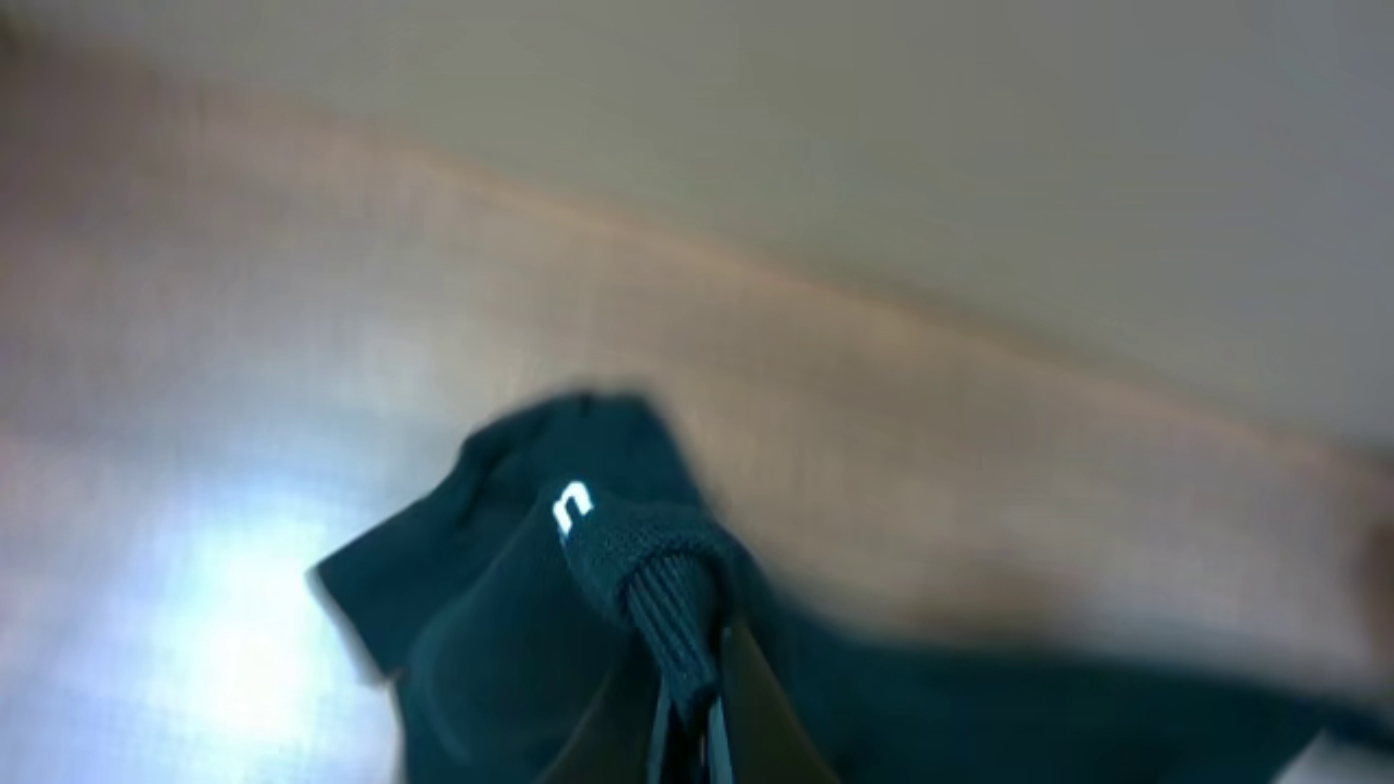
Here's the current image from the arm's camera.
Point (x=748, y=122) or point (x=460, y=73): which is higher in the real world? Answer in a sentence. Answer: It's point (x=748, y=122).
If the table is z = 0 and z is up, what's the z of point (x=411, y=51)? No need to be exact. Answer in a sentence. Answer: Its height is 9 cm.
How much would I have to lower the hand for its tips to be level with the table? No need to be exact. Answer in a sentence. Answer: The drop is 31 cm.
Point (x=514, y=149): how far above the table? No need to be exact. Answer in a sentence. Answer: Its height is 4 cm.
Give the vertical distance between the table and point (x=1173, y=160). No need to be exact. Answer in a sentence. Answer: It's 19 cm up.
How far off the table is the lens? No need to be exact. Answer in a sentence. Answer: It's 41 cm up.
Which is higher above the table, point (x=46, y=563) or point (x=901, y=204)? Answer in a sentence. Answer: Point (x=901, y=204) is higher.
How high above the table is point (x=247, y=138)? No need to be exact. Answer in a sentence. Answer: It's 0 cm up.
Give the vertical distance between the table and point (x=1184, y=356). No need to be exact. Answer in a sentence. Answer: Its height is 4 cm.
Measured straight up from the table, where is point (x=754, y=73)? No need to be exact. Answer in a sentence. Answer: It's 16 cm up.
